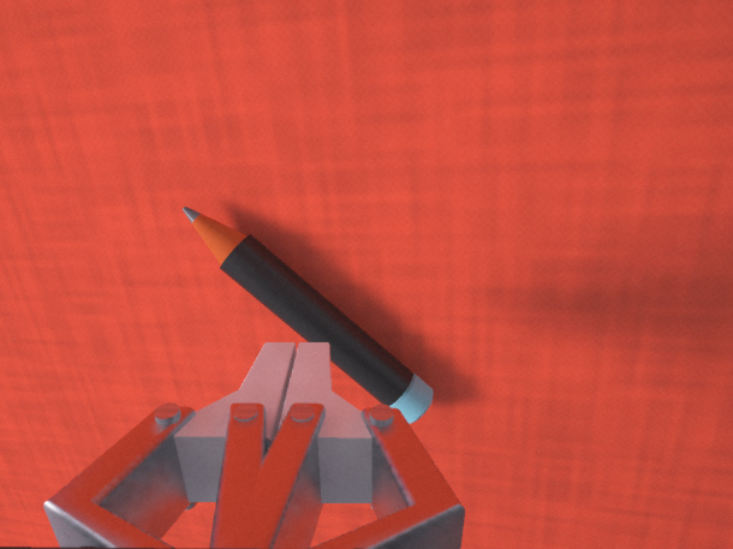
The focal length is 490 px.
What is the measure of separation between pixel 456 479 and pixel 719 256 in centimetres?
11.4

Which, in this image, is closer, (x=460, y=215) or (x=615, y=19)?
(x=615, y=19)

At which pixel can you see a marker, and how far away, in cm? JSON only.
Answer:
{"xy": [314, 317], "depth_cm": 15.1}

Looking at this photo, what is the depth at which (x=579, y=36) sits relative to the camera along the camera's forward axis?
11.8 cm

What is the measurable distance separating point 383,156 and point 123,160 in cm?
8.6

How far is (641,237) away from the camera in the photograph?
0.133 metres

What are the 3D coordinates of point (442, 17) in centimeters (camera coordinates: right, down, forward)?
(1.9, -6.5, 12.3)

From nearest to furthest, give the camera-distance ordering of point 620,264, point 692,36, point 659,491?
point 692,36 → point 620,264 → point 659,491

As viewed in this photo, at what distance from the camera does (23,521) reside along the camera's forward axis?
10.07 inches

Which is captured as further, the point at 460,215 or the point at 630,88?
the point at 460,215

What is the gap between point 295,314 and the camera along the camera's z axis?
150 mm

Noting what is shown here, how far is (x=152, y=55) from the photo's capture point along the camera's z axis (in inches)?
5.61

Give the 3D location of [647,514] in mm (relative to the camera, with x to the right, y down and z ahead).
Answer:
(98, 84, 169)

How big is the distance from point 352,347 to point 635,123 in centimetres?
9.9

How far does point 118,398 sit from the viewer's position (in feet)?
0.666

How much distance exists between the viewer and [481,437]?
17.2 cm

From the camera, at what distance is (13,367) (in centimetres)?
20.9

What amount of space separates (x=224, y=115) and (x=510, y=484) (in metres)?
0.159
